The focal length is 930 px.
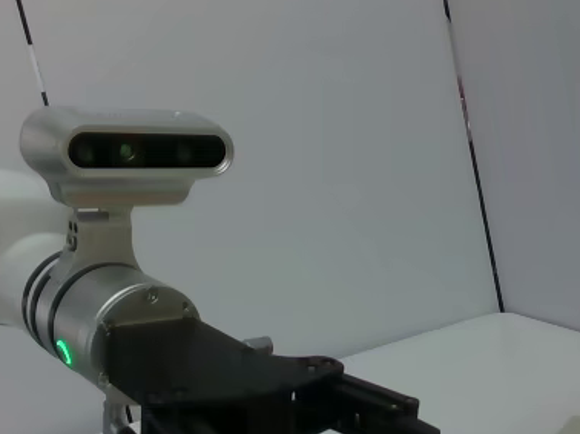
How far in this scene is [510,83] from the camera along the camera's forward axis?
0.869 meters

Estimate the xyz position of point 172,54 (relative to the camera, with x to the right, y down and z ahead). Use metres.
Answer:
(-0.109, -0.151, 0.877)

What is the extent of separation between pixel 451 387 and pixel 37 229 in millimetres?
412

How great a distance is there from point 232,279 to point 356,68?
0.795 ft

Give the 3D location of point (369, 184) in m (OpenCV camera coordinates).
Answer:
(0.080, -0.033, 0.938)

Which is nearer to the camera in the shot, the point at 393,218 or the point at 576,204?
the point at 576,204

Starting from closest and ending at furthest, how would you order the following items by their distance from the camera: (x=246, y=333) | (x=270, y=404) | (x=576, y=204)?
(x=270, y=404) < (x=576, y=204) < (x=246, y=333)

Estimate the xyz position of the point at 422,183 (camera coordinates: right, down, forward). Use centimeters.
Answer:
(13.6, -3.5, 95.2)

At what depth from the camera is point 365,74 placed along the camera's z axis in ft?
3.040

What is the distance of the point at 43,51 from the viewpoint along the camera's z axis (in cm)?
84.9

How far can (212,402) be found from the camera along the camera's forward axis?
337 mm

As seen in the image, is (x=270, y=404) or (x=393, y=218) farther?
(x=393, y=218)

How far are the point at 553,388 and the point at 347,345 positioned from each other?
263 mm

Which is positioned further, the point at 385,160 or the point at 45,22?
the point at 385,160

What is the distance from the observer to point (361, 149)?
93.2 centimetres

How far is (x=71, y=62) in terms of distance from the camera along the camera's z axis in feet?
2.807

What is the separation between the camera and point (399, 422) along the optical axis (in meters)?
0.354

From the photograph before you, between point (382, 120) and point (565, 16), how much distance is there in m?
0.223

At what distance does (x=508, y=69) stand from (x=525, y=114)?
45 millimetres

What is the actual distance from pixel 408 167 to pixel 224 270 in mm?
215

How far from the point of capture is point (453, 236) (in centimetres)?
96.6

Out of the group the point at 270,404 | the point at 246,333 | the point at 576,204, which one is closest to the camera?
the point at 270,404

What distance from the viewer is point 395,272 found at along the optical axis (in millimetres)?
953
